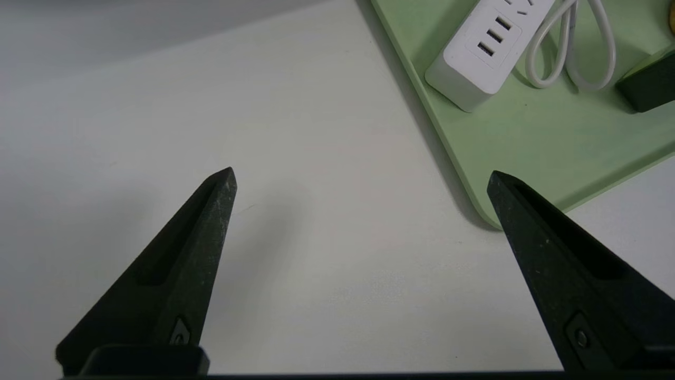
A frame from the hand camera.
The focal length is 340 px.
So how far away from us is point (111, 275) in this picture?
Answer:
around 206mm
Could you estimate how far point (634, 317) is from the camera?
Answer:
around 67mm
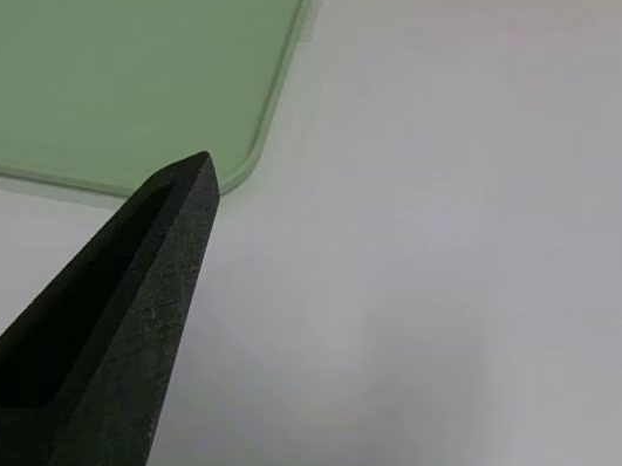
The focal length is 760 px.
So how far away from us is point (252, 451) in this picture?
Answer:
around 283mm
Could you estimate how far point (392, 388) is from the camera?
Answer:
around 293mm
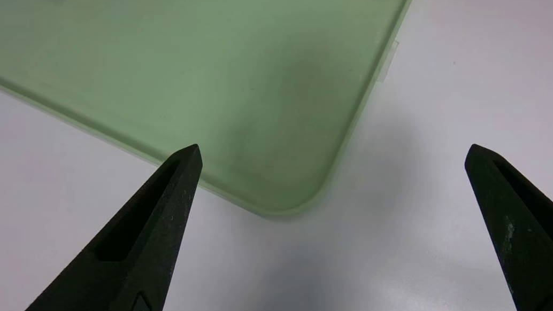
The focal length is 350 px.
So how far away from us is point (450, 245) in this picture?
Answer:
around 199mm
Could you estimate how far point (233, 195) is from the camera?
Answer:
around 228mm
